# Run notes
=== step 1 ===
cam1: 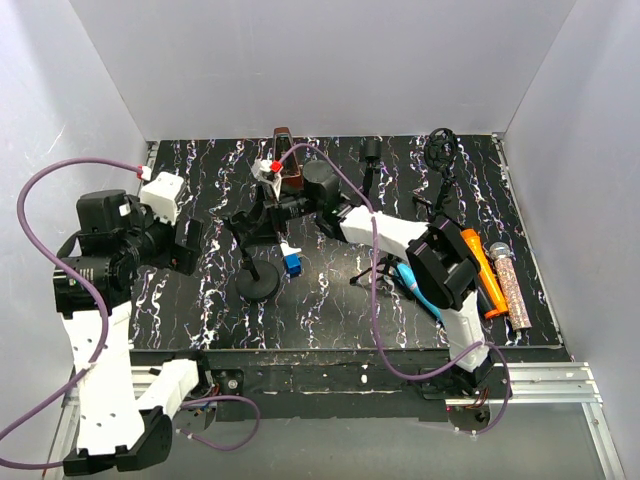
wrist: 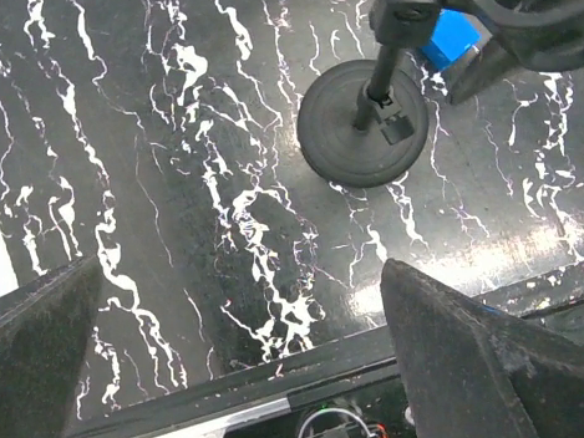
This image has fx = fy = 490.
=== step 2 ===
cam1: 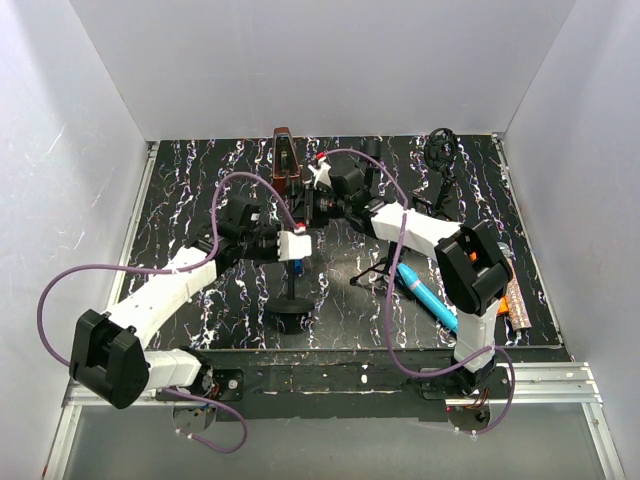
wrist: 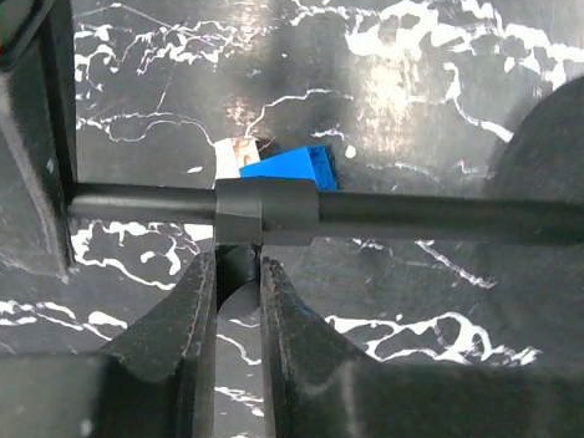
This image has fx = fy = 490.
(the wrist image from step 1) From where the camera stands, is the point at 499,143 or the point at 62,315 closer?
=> the point at 62,315
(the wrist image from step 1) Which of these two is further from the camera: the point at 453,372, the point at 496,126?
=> the point at 496,126
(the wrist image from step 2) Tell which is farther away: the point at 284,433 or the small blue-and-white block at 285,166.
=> the small blue-and-white block at 285,166
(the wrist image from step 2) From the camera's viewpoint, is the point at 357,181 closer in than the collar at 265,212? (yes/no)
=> no
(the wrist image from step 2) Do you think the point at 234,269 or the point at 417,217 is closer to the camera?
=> the point at 234,269
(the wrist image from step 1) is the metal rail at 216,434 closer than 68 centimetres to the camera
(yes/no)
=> yes
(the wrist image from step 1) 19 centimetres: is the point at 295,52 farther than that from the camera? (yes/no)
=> yes
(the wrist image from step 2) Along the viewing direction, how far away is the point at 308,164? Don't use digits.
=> twenty-four centimetres
